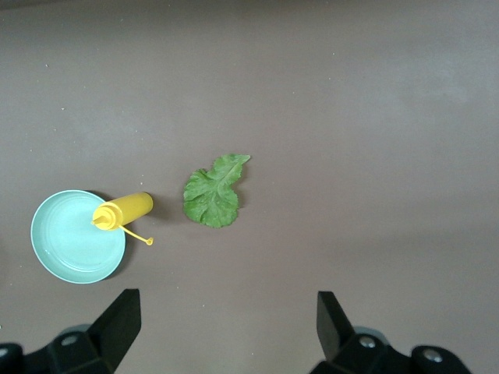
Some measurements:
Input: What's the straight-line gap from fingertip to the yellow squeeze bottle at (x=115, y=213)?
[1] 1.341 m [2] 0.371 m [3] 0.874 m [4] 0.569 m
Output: [2] 0.371 m
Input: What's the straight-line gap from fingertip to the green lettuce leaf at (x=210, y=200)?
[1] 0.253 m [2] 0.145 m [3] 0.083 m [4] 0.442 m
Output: [4] 0.442 m
